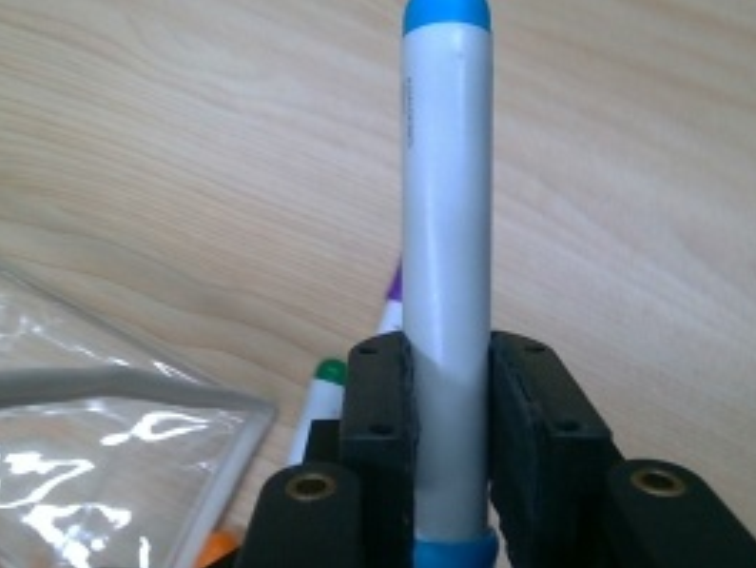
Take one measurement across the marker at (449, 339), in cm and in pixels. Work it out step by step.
True size ~ 1.4 cm
Endpoints: (409, 339), (489, 340)
Apparent size = sqrt((489 - 409)**2 + (340 - 339)**2) = 80 px
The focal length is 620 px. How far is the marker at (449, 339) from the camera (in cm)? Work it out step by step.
Distance from the camera = focal length * true size / apparent size = 620 * 1.4 / 80 = 10.8 cm
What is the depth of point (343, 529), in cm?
6.5
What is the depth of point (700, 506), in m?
0.068
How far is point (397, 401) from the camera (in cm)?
8.6
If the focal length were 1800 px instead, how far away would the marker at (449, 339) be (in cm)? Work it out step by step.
Distance from the camera = focal length * true size / apparent size = 1800 * 1.4 / 80 = 31.5 cm
